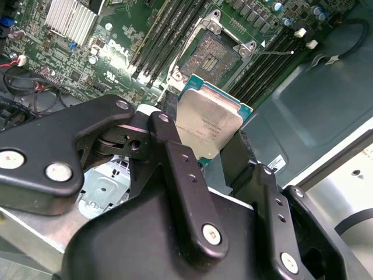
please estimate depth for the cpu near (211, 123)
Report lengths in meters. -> 0.145 m
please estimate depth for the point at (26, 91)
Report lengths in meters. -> 0.295 m
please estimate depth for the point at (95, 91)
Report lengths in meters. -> 0.309 m
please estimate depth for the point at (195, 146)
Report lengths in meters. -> 0.154 m
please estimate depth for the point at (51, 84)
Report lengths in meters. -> 0.298 m
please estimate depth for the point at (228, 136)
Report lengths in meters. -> 0.151 m
